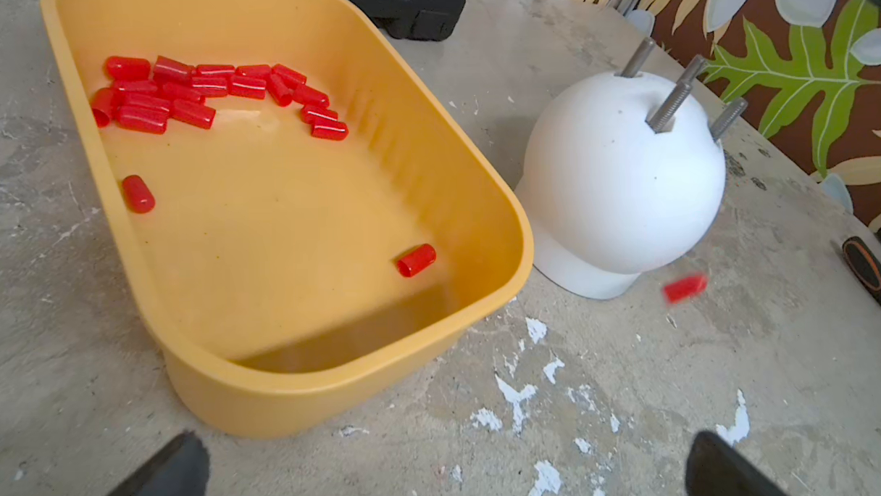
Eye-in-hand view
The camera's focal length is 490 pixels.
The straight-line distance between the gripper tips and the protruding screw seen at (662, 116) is 21 centimeters.
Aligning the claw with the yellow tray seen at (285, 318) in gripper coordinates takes 8 centimeters left and 6 centimeters down.
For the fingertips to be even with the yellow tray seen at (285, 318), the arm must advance 11 centimeters.
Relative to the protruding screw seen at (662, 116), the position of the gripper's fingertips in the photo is lower.
